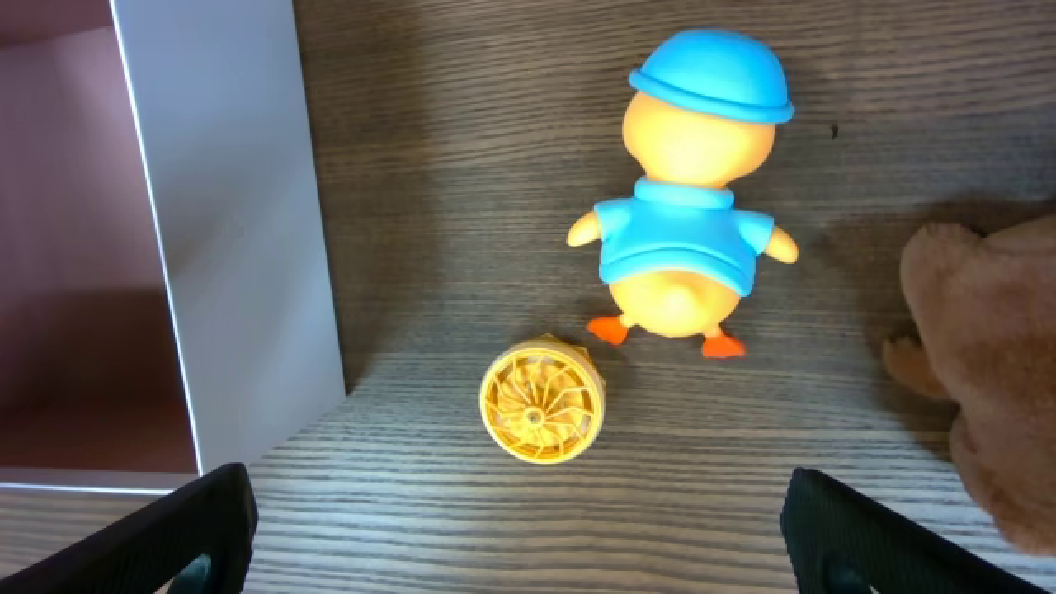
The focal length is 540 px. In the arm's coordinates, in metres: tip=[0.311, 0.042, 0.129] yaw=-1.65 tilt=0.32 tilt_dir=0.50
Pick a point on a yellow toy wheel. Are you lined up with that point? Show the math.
Yellow toy wheel: pixel (545, 386)
Spot straight below the gripper: (583, 323)
Error right in the picture ≈ -0.013 m
Error up in the picture ≈ -0.022 m
Picture right, in the arm's axes = (cos(yaw), sin(yaw)) = (cos(-1.65), sin(-1.65)) = (-0.079, -0.997)
Picture up, in the arm's axes = (-sin(yaw), cos(yaw)) = (0.997, -0.079)
Move = error right × picture right + error up × picture up = -0.013 × (-0.079, -0.997) + (-0.022) × (0.997, -0.079) = (-0.021, 0.015) m
Target = tip + move = (0.311, 0.042) + (-0.021, 0.015) = (0.290, 0.057) m
Distance to move = √((-0.021)² + 0.015²) = 0.026 m
Lined up (within 0.02 m)? 0.026 ≥ 0.02, so no
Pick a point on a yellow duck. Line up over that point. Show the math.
Yellow duck: pixel (683, 245)
Spot straight below the gripper: (583, 323)
Error right in the picture ≈ 0.035 m
Error up in the picture ≈ 0.038 m
Picture right, in the arm's axes = (cos(yaw), sin(yaw)) = (cos(-1.65), sin(-1.65)) = (-0.079, -0.997)
Picture up, in the arm's axes = (-sin(yaw), cos(yaw)) = (0.997, -0.079)
Move = error right × picture right + error up × picture up = 0.035 × (-0.079, -0.997) + 0.038 × (0.997, -0.079) = (0.035, -0.038) m
Target = tip + move = (0.311, 0.042) + (0.035, -0.038) = (0.346, 0.004) m
Distance to move = √(0.035² + (-0.038)²) = 0.052 m
Lined up already (within 0.02 m)? 0.052 ≥ 0.02, so no
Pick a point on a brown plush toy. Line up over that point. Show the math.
Brown plush toy: pixel (977, 279)
Spot straight below the gripper: (583, 323)
Error right in the picture ≈ 0.119 m
Error up in the picture ≈ 0.030 m
Picture right, in the arm's axes = (cos(yaw), sin(yaw)) = (cos(-1.65), sin(-1.65)) = (-0.079, -0.997)
Picture up, in the arm's axes = (-sin(yaw), cos(yaw)) = (0.997, -0.079)
Move = error right × picture right + error up × picture up = 0.119 × (-0.079, -0.997) + 0.030 × (0.997, -0.079) = (0.021, -0.121) m
Target = tip + move = (0.311, 0.042) + (0.021, -0.121) = (0.332, -0.079) m
Distance to move = √(0.021² + (-0.121)²) = 0.123 m
Lined up already (within 0.02 m)? 0.123 ≥ 0.02, so no
